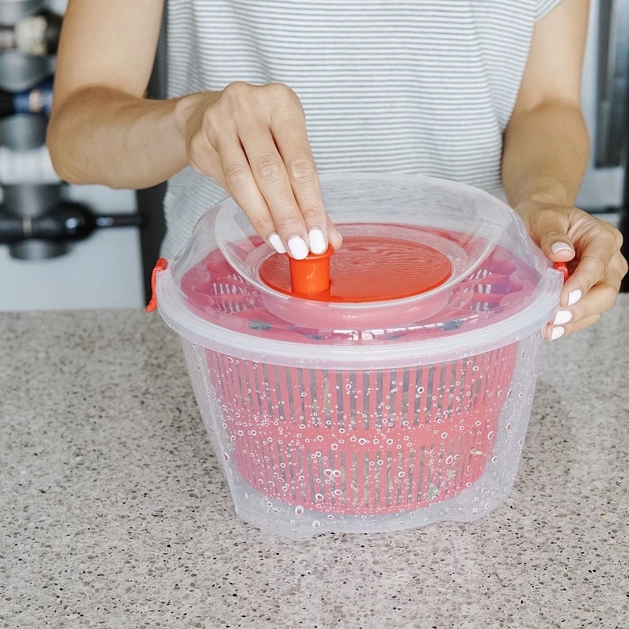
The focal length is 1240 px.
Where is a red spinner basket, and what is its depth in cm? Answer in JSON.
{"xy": [360, 407], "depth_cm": 72.1}
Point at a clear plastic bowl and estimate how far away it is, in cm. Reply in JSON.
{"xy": [366, 368], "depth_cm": 69.9}
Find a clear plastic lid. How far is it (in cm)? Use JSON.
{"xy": [370, 330], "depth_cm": 70.5}
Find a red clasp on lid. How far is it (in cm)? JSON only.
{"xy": [153, 296], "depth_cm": 78.2}
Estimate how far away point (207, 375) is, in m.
0.756
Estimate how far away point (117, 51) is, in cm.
103.8
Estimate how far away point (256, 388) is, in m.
0.731
